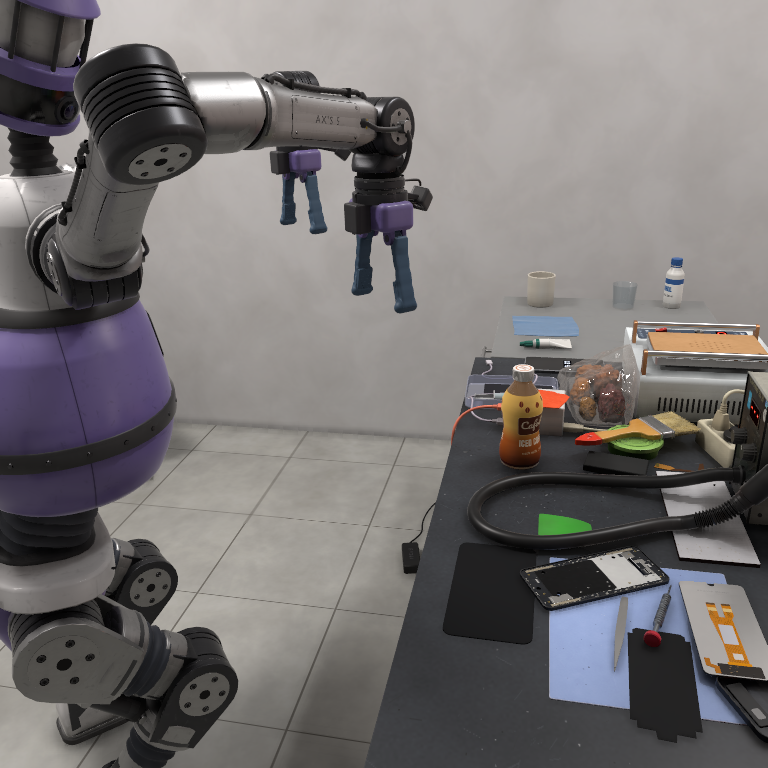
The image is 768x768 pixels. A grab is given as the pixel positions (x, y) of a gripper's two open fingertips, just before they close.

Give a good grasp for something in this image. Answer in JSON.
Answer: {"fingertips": [[635, 636], [668, 650]]}

